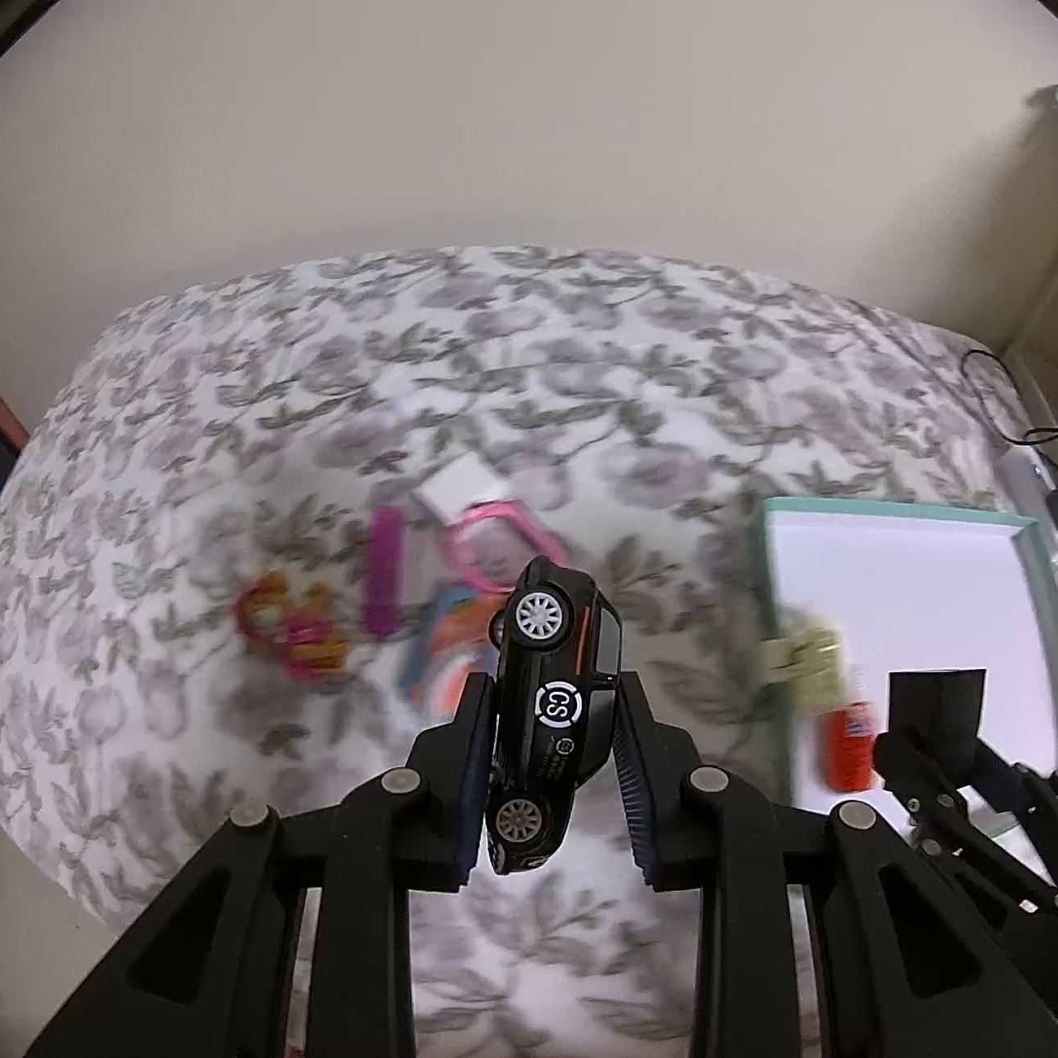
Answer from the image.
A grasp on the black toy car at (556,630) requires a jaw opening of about 2.5 cm.
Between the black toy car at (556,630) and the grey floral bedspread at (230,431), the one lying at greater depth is the grey floral bedspread.
